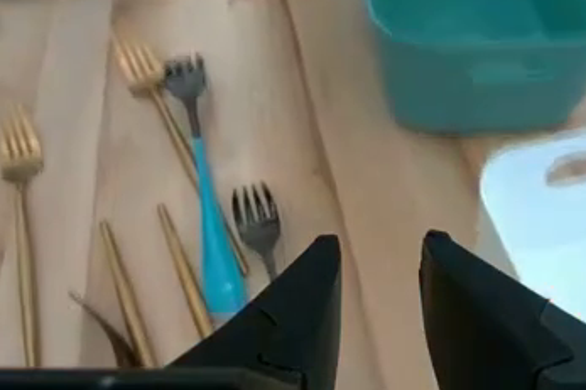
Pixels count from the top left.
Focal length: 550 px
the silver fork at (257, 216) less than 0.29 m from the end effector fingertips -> yes
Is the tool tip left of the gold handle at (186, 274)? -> no
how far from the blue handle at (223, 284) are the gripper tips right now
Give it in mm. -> 181
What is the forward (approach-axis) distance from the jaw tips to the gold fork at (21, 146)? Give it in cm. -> 22.5
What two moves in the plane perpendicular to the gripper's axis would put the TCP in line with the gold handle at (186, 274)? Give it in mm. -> 87 to the left / 97 down
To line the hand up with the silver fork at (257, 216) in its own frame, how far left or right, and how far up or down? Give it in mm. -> 51 to the left / 72 down
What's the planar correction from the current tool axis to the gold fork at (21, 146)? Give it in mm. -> 207 to the left / 55 down
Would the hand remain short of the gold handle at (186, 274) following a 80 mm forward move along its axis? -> yes
